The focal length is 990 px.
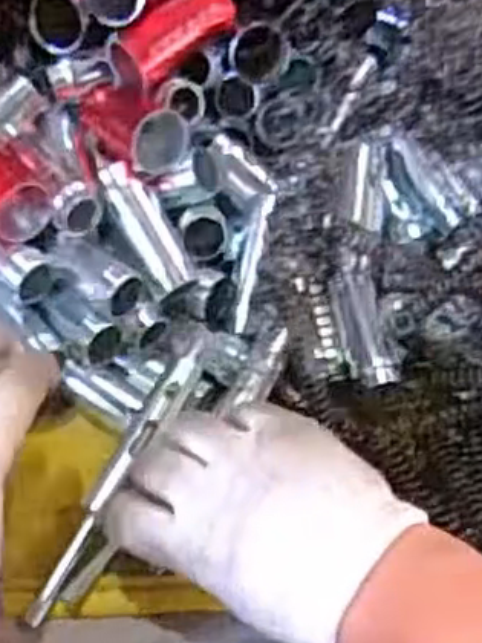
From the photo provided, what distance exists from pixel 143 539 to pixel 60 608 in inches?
2.44

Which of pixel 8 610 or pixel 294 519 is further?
pixel 8 610

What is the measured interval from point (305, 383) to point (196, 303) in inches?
2.76

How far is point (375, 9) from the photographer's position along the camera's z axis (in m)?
0.56

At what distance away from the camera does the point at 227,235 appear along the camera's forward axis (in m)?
0.52

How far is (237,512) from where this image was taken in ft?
1.21

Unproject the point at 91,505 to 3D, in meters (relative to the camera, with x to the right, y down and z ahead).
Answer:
(-0.067, 0.082, 0.431)

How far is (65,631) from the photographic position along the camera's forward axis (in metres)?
0.41

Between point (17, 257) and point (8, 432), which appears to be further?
point (17, 257)

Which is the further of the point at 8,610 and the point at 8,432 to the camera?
the point at 8,610

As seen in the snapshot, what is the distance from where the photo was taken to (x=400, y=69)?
0.56m

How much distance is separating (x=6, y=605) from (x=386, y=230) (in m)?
0.28

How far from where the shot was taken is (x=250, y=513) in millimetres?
369

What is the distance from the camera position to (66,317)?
48.8 centimetres

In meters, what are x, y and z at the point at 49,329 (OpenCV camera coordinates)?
(-0.093, 0.004, 0.476)

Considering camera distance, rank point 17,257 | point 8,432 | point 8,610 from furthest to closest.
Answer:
point 17,257 > point 8,610 > point 8,432

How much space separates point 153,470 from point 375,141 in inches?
9.22

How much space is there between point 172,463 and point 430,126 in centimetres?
25.2

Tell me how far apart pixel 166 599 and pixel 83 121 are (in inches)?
9.92

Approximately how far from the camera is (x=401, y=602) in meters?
0.36

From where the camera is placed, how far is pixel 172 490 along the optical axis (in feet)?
1.27

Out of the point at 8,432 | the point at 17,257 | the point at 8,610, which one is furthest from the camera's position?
the point at 17,257

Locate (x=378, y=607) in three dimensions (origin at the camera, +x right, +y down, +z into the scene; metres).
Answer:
(0.051, 0.105, 0.358)
